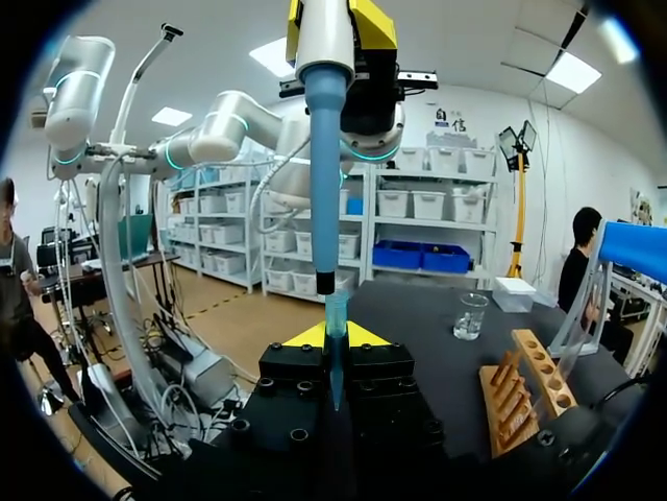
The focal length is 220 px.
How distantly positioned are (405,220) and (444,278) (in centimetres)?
77.5

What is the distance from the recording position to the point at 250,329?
5.540ft

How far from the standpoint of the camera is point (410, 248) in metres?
2.100

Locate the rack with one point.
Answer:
[518, 388]

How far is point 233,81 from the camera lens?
2017 millimetres

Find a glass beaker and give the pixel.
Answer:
(470, 316)

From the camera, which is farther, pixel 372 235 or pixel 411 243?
pixel 411 243

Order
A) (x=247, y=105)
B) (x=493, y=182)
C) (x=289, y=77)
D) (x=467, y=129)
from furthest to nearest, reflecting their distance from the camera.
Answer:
(x=289, y=77) → (x=467, y=129) → (x=493, y=182) → (x=247, y=105)

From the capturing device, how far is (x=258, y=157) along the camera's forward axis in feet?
7.695

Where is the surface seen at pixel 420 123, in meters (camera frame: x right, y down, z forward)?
(0.925, -1.345, 2.078)

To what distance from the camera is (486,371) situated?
24.0 cm

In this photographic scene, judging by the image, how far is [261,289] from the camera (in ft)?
8.542

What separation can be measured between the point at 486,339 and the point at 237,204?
2647mm

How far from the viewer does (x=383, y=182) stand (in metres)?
2.189

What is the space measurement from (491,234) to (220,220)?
3.662 meters

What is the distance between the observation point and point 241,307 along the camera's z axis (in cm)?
207.5

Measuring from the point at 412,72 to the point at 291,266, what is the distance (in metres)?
2.422

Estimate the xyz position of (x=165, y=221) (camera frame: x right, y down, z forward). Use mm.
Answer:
(-3665, -470, 3599)

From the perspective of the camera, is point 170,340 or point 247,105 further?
point 170,340
